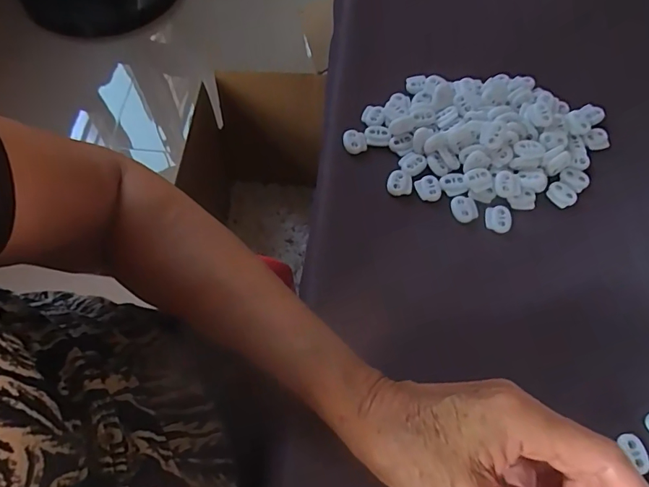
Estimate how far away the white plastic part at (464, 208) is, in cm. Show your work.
Edges: (450, 209), (478, 209)
Actual size ≈ 2.1 cm
Apparent size = 478 - 450 = 28 px
Focal length ≈ 460 px
Depth = focal length · actual size / apparent size = 460 · 2.1 / 28 = 34.5 cm
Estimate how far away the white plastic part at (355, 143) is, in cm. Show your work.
Edges: (354, 129), (354, 154)
Actual size ≈ 2.1 cm
Apparent size = 154 - 129 = 25 px
Depth = focal length · actual size / apparent size = 460 · 2.1 / 25 = 38.6 cm
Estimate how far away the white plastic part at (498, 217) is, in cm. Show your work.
Edges: (498, 205), (498, 233)
Actual size ≈ 2.2 cm
Apparent size = 233 - 205 = 28 px
Depth = focal length · actual size / apparent size = 460 · 2.2 / 28 = 36.1 cm
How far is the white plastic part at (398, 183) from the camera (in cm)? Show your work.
Edges: (399, 169), (399, 196)
Actual size ≈ 2.1 cm
Apparent size = 196 - 169 = 27 px
Depth = focal length · actual size / apparent size = 460 · 2.1 / 27 = 35.8 cm
